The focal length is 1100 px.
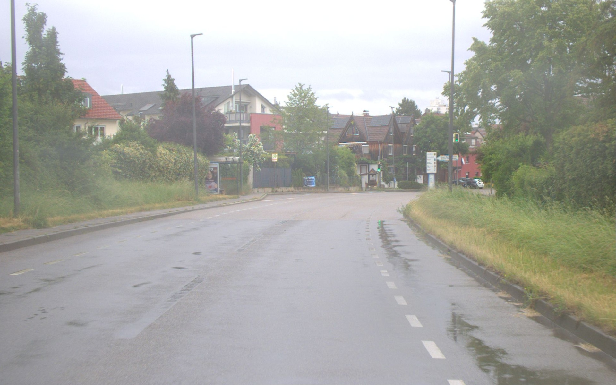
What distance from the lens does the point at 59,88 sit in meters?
42.8

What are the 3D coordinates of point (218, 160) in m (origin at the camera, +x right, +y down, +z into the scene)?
(-5.69, -1.81, 71.60)

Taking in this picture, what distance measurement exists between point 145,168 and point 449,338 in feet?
155

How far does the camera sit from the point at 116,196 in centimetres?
4167

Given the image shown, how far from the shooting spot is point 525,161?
177 feet

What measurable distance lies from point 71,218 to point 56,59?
1329 cm

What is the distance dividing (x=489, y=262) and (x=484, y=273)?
24cm

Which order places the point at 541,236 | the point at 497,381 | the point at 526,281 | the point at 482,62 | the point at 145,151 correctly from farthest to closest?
the point at 145,151
the point at 482,62
the point at 541,236
the point at 526,281
the point at 497,381

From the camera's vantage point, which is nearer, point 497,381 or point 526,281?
point 497,381

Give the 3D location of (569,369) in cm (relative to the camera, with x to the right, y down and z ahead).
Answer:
(216, 147, 899)

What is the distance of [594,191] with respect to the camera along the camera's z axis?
31.8m

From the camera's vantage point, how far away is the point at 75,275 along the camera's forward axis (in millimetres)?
16090

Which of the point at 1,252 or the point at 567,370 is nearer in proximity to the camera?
the point at 567,370

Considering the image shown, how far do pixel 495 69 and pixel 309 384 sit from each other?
149 ft

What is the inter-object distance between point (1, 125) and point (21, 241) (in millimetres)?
11670

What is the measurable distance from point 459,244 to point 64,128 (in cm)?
2164

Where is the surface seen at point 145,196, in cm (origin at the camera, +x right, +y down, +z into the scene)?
(-642, 31, 4399)

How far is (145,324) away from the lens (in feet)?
36.0

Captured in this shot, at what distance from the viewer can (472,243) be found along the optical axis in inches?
824

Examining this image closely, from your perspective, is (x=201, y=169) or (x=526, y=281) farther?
(x=201, y=169)

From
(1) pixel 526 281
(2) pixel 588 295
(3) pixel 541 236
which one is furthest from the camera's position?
(3) pixel 541 236

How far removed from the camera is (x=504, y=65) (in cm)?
5060

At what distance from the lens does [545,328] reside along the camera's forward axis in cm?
1128
